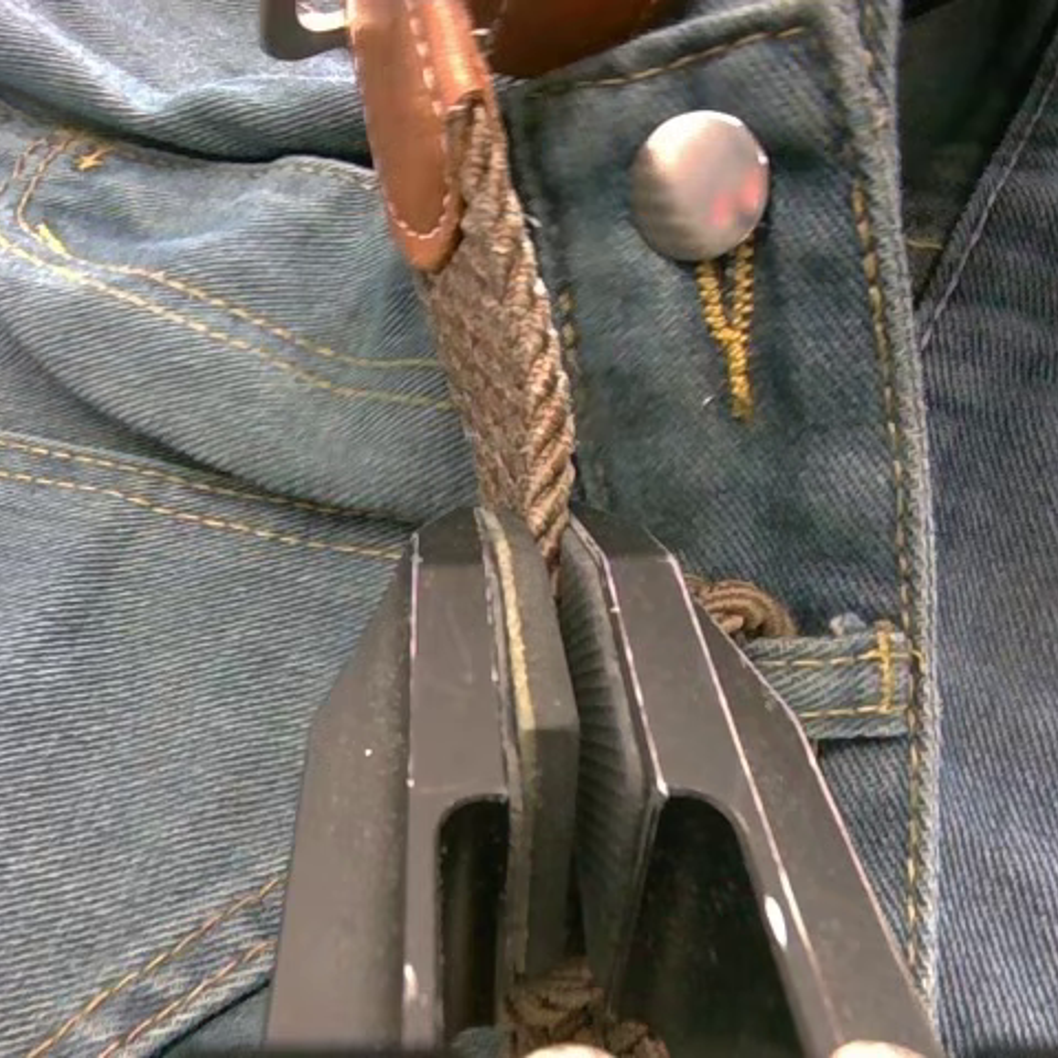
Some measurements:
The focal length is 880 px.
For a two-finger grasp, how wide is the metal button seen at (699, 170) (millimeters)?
14 mm wide.
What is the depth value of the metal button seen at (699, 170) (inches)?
I'd estimate 3.4 in.
